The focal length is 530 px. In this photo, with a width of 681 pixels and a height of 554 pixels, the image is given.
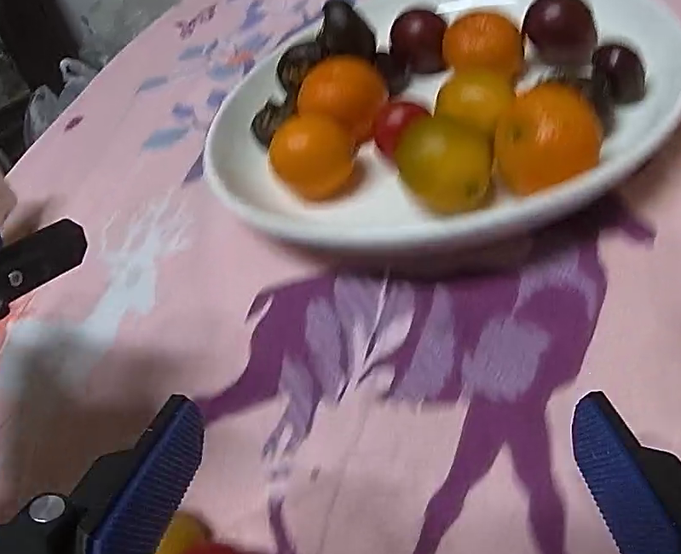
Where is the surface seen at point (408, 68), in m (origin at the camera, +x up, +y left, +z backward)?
(0.121, -0.038, -0.287)

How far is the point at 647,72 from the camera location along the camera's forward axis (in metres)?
0.209

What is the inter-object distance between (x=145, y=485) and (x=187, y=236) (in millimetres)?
214

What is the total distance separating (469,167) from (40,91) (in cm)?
136.8

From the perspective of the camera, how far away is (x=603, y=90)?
19.5 centimetres

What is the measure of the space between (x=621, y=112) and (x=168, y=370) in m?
0.238

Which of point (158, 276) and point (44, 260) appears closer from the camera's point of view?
point (44, 260)

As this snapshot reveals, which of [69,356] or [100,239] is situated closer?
[69,356]

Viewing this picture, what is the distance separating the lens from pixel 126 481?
0.081 m

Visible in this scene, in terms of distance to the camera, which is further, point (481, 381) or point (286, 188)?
point (286, 188)

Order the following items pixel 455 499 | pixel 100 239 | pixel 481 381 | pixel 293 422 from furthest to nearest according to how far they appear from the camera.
1. pixel 100 239
2. pixel 293 422
3. pixel 481 381
4. pixel 455 499

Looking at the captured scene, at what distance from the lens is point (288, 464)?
174mm

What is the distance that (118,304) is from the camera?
0.275m

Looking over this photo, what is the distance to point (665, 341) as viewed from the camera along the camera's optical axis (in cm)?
14.2

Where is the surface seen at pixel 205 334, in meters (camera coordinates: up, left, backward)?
(-0.026, 0.061, -0.231)

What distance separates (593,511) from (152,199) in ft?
1.013

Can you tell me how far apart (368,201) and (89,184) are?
273 mm

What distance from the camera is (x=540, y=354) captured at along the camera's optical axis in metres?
0.160

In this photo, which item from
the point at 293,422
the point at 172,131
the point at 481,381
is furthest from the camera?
the point at 172,131

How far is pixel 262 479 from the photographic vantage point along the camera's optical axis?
6.85 inches

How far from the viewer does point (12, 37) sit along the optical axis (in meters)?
1.275

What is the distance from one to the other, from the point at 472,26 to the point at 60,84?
1.378 meters

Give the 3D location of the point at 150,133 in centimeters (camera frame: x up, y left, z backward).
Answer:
(11.7, 15.9, -40.5)
